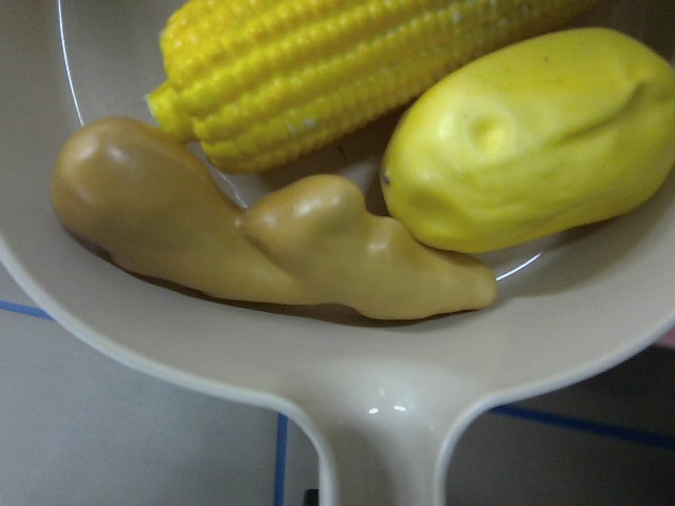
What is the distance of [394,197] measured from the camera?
152 millimetres

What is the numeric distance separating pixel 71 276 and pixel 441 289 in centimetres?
10.8

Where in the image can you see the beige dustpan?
[369,395]

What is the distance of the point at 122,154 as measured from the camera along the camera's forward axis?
0.427ft

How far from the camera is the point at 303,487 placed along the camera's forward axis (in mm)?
459

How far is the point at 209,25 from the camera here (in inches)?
5.28

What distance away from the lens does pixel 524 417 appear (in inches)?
15.37

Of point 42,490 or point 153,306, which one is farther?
point 42,490

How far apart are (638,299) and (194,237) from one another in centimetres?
12.9

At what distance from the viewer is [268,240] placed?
143 millimetres

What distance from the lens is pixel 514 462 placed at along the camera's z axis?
400 mm

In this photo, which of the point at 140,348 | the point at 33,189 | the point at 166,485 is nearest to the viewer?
the point at 140,348

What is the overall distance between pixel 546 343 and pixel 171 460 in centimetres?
46.0

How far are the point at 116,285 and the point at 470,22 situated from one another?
0.414ft

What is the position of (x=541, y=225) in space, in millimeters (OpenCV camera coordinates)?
(60, -9, 144)

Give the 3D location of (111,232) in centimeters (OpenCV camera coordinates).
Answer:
(-6.3, -0.7, 13.7)

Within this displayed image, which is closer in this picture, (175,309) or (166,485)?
(175,309)

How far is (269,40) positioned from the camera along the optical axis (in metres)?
0.133
